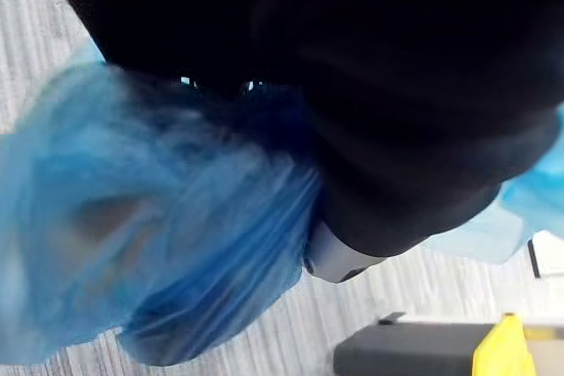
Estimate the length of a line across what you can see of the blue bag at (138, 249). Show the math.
Real size ≈ 7.6 cm
Endpoints: (138, 360), (140, 76)
Size in pixels = √((140 - 138)² + (360 - 76)²) = 284 px
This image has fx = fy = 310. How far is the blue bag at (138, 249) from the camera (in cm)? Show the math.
Depth = focal length · real size / size in pixels = 310 · 7.6 / 284 = 8.3 cm
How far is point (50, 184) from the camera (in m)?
0.08
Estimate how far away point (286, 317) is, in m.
0.82
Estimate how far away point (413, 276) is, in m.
1.31
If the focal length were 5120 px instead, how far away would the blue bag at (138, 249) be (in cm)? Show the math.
Depth = focal length · real size / size in pixels = 5120 · 7.6 / 284 = 137.0 cm
